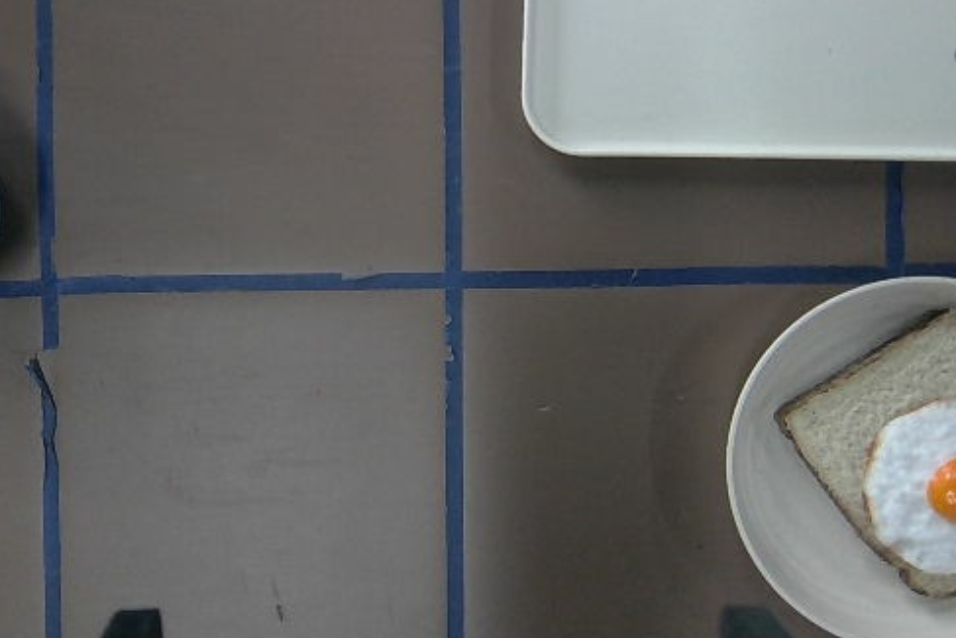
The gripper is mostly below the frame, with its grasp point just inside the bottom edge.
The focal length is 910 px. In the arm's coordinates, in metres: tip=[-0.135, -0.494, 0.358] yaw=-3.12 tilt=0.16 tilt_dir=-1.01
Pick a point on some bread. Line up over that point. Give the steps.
Bread: pixel (835, 421)
Spot straight below the gripper: (444, 421)
Offset right in the image ≈ 0.207 m
Offset up in the image ≈ 0.000 m
Image right, in the arm's axes = (cos(yaw), sin(yaw)) = (cos(-3.12), sin(-3.12)) = (-1.000, -0.022)
Image up, in the arm's axes = (-sin(yaw), cos(yaw)) = (0.022, -1.000)
Move = offset right · image right + offset up · image up = 0.207 · (-1.000, -0.022) + 0.000 · (0.022, -1.000) = (-0.207, -0.005) m
Target = tip + move = (-0.135, -0.494) + (-0.207, -0.005) = (-0.342, -0.499) m
Length of the move = √((-0.207)² + (-0.005)²) = 0.207 m
Lined up before the move (within 0.02 m)? 0.207 ≥ 0.02, so no
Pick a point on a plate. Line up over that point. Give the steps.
Plate: pixel (809, 552)
Spot straight below the gripper: (444, 421)
Offset right in the image ≈ 0.198 m
Offset up in the image ≈ -0.074 m
Image right, in the arm's axes = (cos(yaw), sin(yaw)) = (cos(-3.12), sin(-3.12)) = (-1.000, -0.022)
Image up, in the arm's axes = (-sin(yaw), cos(yaw)) = (0.022, -1.000)
Move = offset right · image right + offset up · image up = 0.198 · (-1.000, -0.022) + (-0.074) · (0.022, -1.000) = (-0.200, 0.070) m
Target = tip + move = (-0.135, -0.494) + (-0.200, 0.070) = (-0.335, -0.424) m
Length of the move = √((-0.200)² + 0.070²) = 0.212 m
Lined up before the move (within 0.02 m)? 0.212 ≥ 0.02, so no
